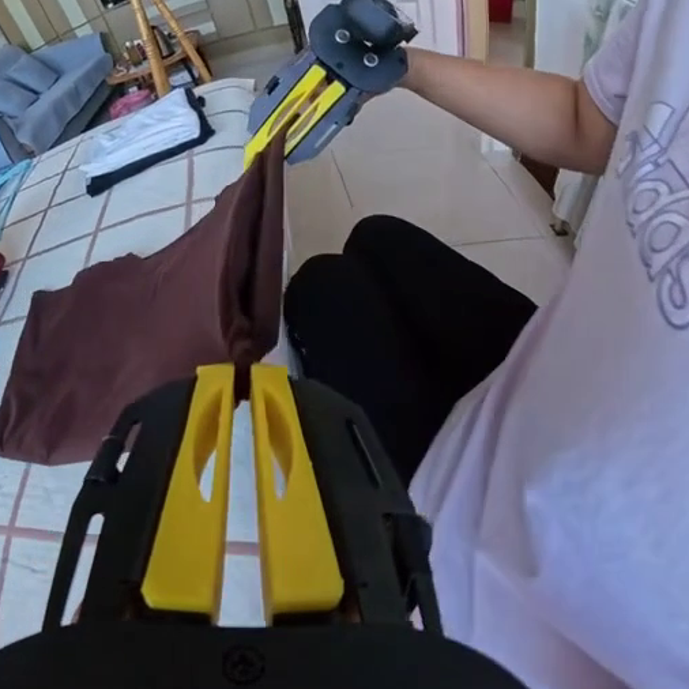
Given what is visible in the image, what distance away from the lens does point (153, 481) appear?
72 millimetres

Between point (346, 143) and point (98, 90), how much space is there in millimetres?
2174

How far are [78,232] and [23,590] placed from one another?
639mm

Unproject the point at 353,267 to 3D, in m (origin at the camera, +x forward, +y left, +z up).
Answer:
(0.523, -0.014, 0.104)

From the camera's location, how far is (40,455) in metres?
0.34

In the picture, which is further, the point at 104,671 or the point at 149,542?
the point at 149,542

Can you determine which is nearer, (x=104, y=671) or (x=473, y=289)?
(x=104, y=671)

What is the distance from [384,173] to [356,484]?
1715mm

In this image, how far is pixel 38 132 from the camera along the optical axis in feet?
5.02

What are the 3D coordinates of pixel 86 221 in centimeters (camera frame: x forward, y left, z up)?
(61.7, 49.5, 26.2)

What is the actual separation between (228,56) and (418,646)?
387.9 cm

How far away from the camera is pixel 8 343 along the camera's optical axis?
0.46 m

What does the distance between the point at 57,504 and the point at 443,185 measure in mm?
1664

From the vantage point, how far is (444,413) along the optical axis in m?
0.42

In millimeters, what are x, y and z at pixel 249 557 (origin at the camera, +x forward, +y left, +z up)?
(312, 78, -198)

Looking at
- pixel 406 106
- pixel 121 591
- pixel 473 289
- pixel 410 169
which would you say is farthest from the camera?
pixel 406 106

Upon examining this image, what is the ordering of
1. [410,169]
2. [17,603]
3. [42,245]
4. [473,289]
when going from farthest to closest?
[410,169], [42,245], [473,289], [17,603]

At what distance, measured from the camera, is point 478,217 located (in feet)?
4.69

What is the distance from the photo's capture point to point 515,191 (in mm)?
1510

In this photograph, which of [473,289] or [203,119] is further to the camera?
[203,119]

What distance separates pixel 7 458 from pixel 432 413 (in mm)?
538

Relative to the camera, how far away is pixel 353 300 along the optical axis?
19.62 inches

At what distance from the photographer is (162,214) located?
592mm
